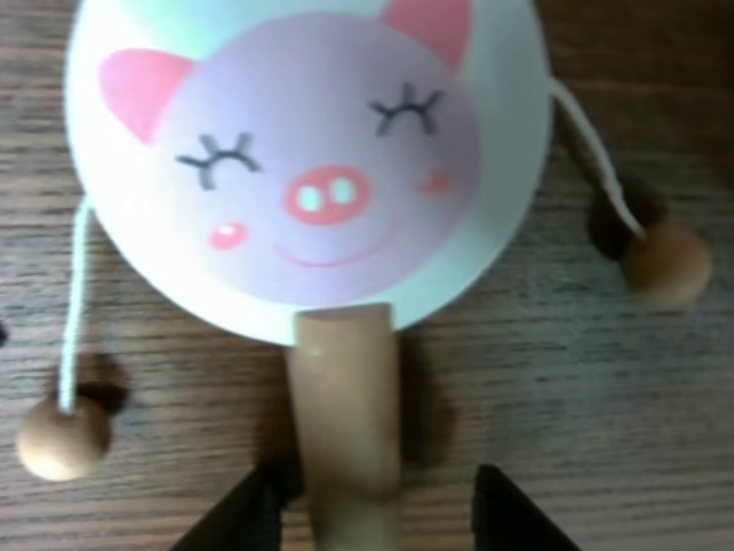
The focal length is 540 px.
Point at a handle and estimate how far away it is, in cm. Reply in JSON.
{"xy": [343, 352], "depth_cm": 6.8}
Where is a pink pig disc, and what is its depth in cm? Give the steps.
Pixel: (310, 134)
Opposite edges: (79, 172), (541, 172)
Apparent size = 541 - 79 = 462 px
Actual size ≈ 4.8 cm
Distance = focal length · actual size / apparent size = 540 · 4.8 / 462 = 5.6 cm
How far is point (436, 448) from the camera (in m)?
0.10
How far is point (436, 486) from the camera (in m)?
0.11
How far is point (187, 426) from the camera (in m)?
0.09
